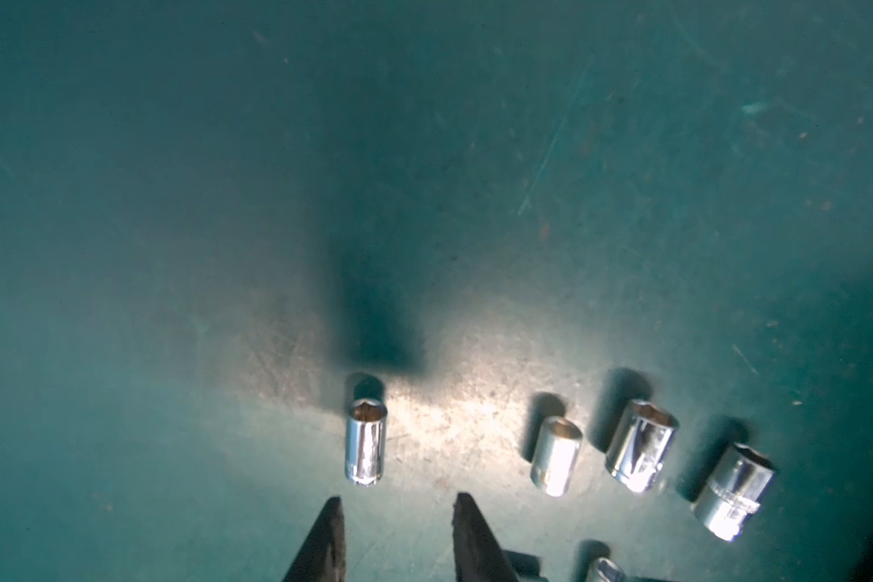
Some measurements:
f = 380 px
Q: The loose socket: offset from the fingertips, in the hand frame in mm? Use signs: + is right and down and forward.
A: (-10, 0, 11)
